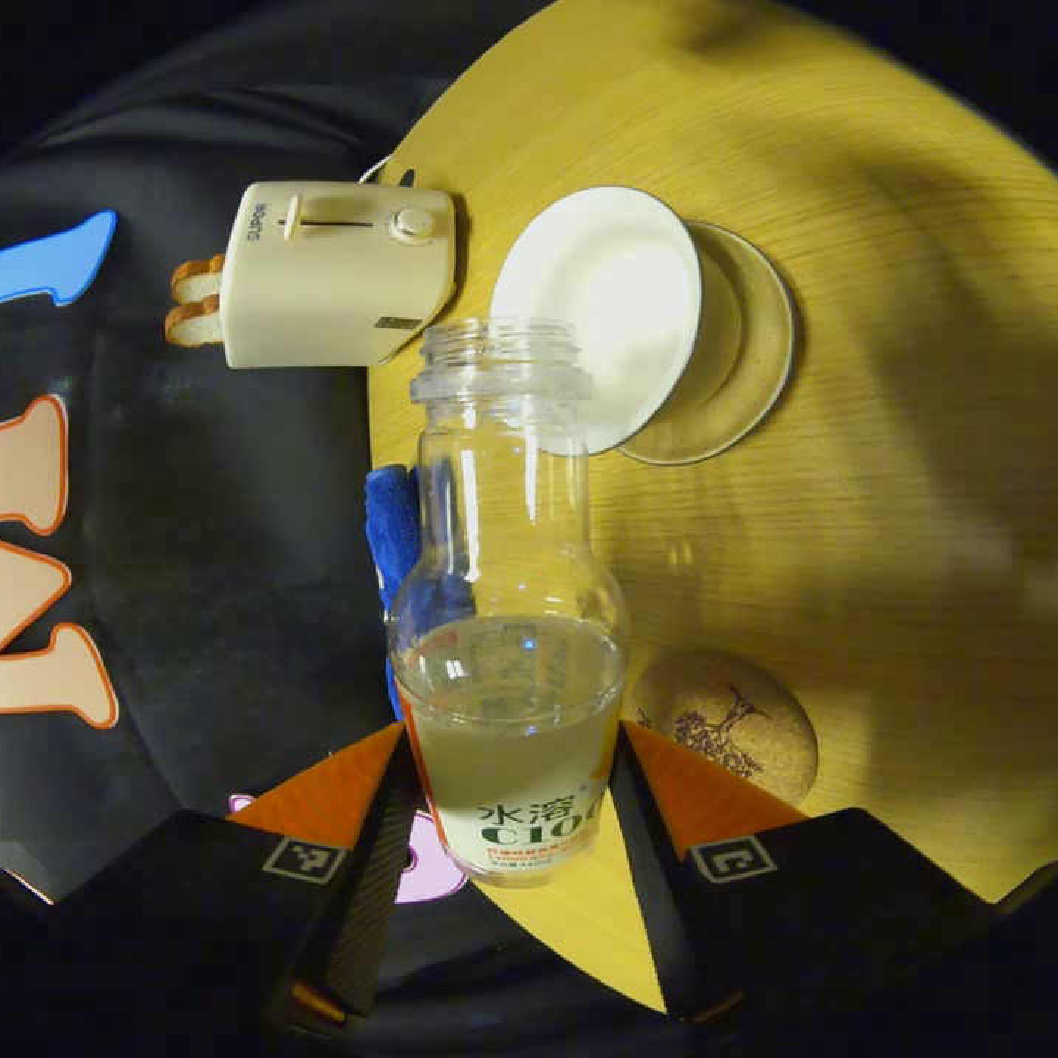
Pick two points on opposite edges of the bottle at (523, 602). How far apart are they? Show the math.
True span ~ 5.1 cm
Opposite edges: (393, 602), (623, 602)
Span in the image = 623 - 393 = 230 px
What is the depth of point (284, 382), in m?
0.44
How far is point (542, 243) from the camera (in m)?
0.13
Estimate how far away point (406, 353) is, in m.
0.38
